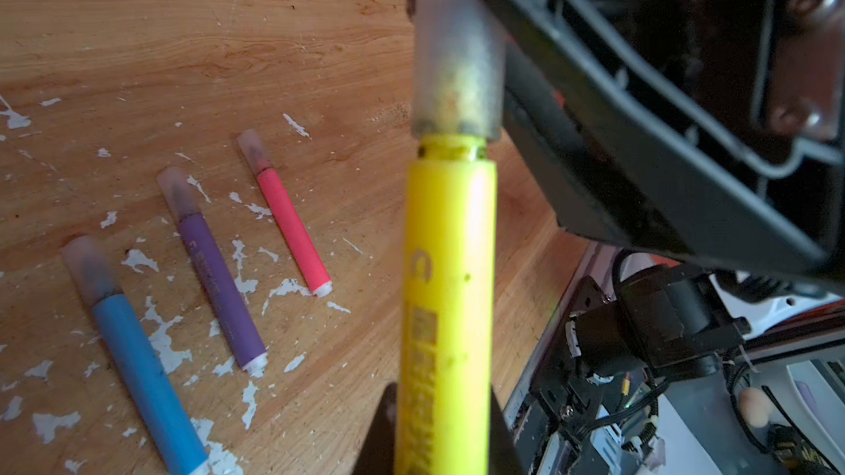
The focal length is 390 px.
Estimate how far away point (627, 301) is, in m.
0.35
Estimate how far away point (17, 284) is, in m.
0.19
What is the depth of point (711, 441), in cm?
48.4
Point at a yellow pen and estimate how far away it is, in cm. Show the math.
Pixel: (440, 467)
Edge pixels: (407, 211), (495, 214)
Size in the image = √((495 - 407)² + (214 - 211)²) = 88 px
Real size ≈ 1.3 cm
Depth = focal length · real size / size in the image = 390 · 1.3 / 88 = 5.8 cm
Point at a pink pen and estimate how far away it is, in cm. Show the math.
Pixel: (294, 232)
Edge pixels: (245, 130), (325, 295)
Size in the image = √((325 - 245)² + (295 - 130)²) = 183 px
Real size ≈ 13.5 cm
Depth = focal length · real size / size in the image = 390 · 13.5 / 183 = 28.8 cm
